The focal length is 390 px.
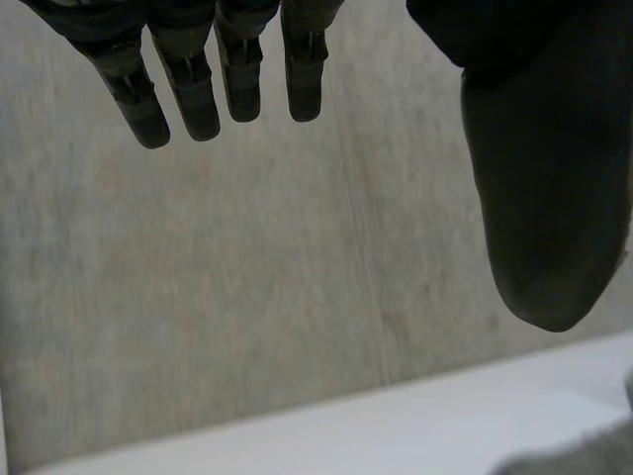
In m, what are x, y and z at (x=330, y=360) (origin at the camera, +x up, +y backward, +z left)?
(-0.196, -0.634, -0.022)

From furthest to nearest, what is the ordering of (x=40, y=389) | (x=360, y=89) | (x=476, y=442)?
1. (x=360, y=89)
2. (x=40, y=389)
3. (x=476, y=442)

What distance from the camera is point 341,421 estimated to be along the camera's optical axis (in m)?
0.55

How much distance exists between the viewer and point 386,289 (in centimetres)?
66.4

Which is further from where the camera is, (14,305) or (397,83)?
(397,83)

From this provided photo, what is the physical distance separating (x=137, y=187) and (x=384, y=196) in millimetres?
407

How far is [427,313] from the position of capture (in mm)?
671

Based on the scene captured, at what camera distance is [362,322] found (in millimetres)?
650

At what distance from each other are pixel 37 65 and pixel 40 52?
0.02 meters

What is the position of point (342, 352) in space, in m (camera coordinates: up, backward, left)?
(-0.184, -0.639, -0.042)

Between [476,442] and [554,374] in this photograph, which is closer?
[476,442]

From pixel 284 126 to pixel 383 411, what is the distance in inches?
18.91

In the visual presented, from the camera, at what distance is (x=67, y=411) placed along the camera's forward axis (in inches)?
22.23

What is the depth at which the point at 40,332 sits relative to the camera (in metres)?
0.57

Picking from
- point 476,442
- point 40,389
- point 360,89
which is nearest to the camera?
point 476,442

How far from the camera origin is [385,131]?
2.280 ft

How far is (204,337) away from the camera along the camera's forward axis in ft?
1.99

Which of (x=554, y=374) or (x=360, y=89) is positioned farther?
(x=360, y=89)

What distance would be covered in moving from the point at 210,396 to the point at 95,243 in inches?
11.59

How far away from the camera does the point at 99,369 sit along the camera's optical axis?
57.7 centimetres

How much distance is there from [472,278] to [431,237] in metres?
0.10

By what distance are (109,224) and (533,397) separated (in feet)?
2.18

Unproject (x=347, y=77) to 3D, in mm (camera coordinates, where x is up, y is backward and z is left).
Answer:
(293, -694, -54)
